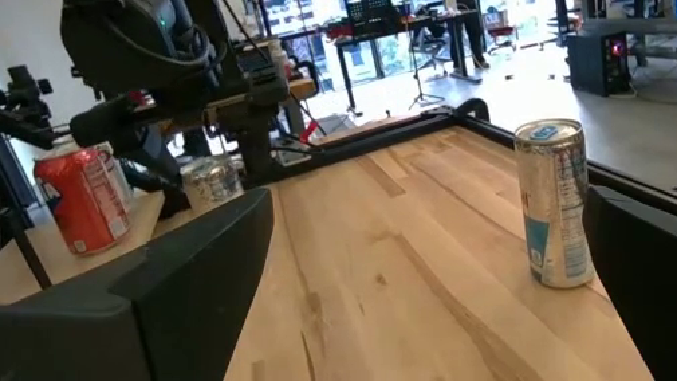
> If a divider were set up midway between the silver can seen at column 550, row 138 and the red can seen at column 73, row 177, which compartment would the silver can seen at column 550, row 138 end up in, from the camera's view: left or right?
right
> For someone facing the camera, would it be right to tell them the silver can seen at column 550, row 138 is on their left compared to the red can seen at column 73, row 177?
yes
